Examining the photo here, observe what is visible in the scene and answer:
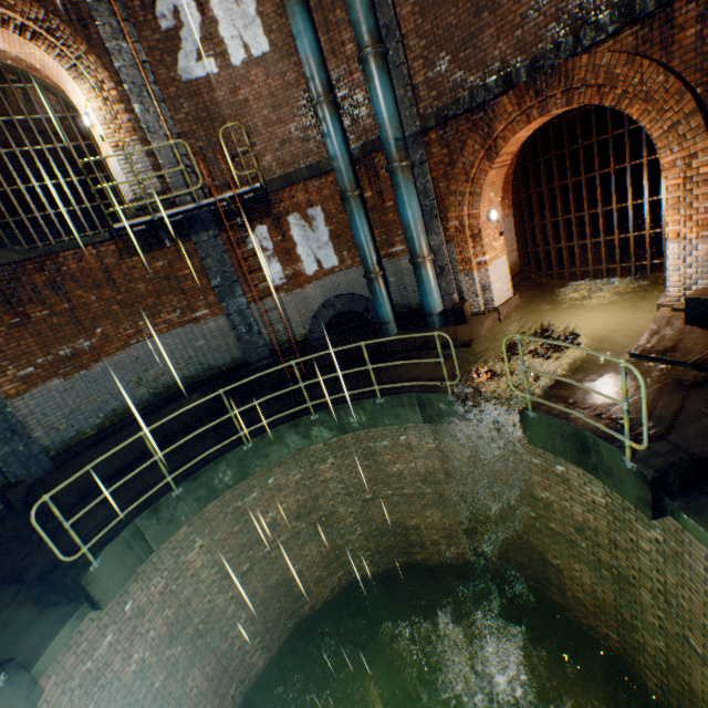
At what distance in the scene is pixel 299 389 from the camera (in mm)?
8773

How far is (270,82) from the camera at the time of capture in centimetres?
832

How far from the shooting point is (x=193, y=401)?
9.36 meters

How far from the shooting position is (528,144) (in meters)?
9.23

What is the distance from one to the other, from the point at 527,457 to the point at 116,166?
1090 cm

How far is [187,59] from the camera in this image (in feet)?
26.6

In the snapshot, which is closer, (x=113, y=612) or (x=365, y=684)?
(x=113, y=612)

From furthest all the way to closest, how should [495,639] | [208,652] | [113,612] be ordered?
[495,639] > [208,652] > [113,612]

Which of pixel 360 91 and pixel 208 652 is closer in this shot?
pixel 208 652

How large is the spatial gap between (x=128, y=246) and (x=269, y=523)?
24.0 feet

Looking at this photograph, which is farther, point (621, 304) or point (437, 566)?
point (437, 566)

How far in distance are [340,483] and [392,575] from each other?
10.7 ft

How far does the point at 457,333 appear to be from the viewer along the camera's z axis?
28.1 ft

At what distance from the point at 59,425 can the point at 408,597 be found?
9.62 metres

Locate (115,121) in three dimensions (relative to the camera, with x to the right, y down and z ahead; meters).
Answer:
(-5.34, -5.22, 7.93)

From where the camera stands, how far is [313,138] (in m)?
8.65

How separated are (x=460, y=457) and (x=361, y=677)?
7.71 m

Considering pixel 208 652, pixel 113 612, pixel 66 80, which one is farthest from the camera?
pixel 66 80

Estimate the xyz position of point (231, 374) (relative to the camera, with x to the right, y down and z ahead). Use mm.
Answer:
(-3450, 578, 9992)

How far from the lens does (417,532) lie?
8711 mm

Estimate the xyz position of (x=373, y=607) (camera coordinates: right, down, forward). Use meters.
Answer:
(0.52, 6.87, 9.59)

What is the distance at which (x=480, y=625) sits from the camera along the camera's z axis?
9.49 meters

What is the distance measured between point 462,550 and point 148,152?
1211 centimetres
